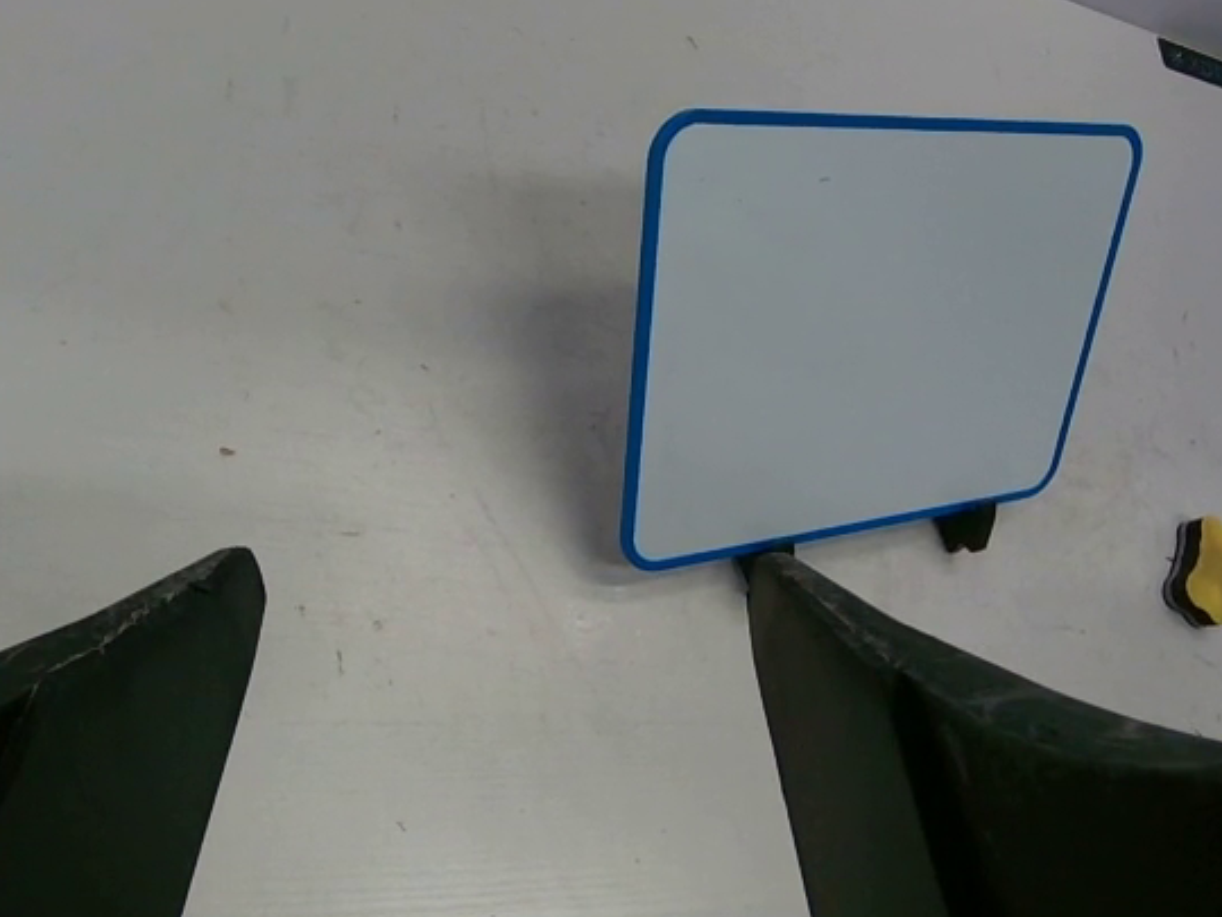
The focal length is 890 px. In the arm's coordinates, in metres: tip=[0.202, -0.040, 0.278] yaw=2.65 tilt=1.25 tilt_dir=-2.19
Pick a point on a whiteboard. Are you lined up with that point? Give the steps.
Whiteboard: pixel (874, 290)
Where the gripper would land, going straight down: (305, 699)
Error right in the image ≈ 0.242 m
Error up in the image ≈ 0.194 m
Image right, in the arm's axes = (cos(yaw), sin(yaw)) = (cos(2.65), sin(2.65)) = (-0.882, 0.472)
Image up, in the arm's axes = (-sin(yaw), cos(yaw)) = (-0.472, -0.882)
Move = error right × image right + error up × image up = 0.242 × (-0.882, 0.472) + 0.194 × (-0.472, -0.882) = (-0.305, -0.057) m
New position = tip + move = (0.202, -0.040) + (-0.305, -0.057) = (-0.103, -0.097) m
Length of the move = √((-0.305)² + (-0.057)²) = 0.310 m
Lined up (within 0.02 m)? 0.310 ≥ 0.02, so no
